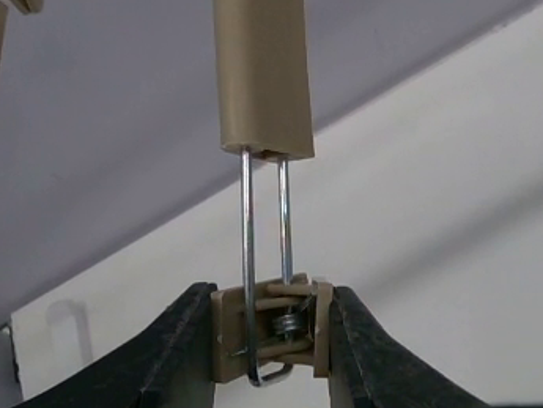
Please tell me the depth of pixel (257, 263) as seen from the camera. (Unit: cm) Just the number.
57.4
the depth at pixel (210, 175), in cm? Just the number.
61.3
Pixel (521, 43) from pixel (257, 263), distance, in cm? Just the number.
31.5
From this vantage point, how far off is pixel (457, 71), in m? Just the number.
0.570
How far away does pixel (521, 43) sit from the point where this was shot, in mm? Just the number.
554
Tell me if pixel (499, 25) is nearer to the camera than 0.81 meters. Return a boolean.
true
